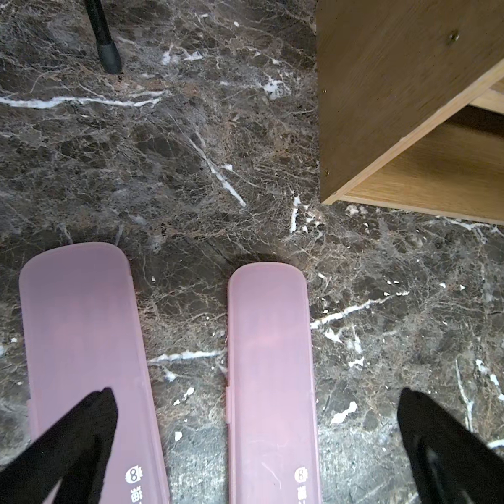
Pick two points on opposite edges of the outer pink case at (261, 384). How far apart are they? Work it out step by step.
Real size: about 7.4 cm
Edge pixels: (228, 386), (314, 382)
Size in pixels = sqrt((314 - 228)^2 + (386 - 382)^2) = 86 px
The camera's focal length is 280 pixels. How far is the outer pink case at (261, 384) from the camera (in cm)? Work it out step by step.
Depth = focal length * real size / size in pixels = 280 * 7.4 / 86 = 24.1 cm
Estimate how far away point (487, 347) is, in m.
0.33
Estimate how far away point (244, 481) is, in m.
0.22
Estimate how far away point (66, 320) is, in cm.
20.9
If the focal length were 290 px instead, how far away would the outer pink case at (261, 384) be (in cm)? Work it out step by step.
Depth = focal length * real size / size in pixels = 290 * 7.4 / 86 = 25.0 cm
